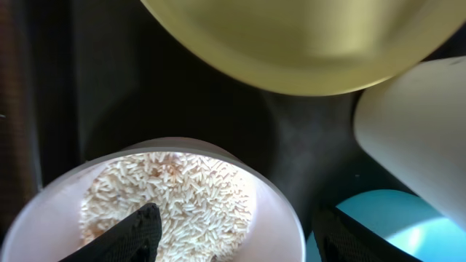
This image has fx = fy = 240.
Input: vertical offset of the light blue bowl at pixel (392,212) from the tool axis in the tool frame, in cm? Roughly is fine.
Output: Move the gripper 2 cm down.
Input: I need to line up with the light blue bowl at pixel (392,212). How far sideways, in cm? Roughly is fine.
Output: 8 cm to the right, roughly.
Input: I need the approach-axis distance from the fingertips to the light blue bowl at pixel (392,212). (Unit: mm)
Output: Still 22 mm.
